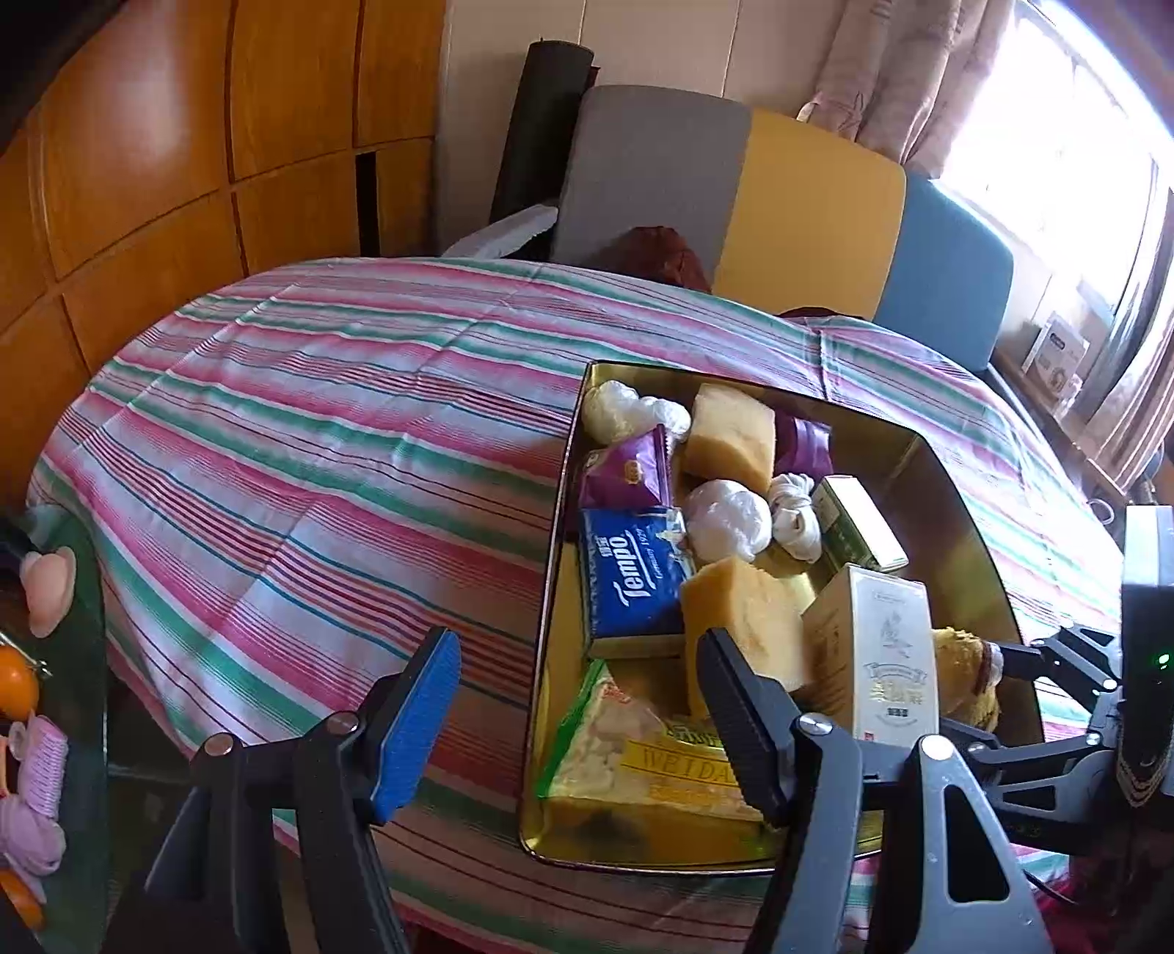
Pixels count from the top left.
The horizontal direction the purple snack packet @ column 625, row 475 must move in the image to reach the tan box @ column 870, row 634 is right.
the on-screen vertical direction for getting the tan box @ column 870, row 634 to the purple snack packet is up
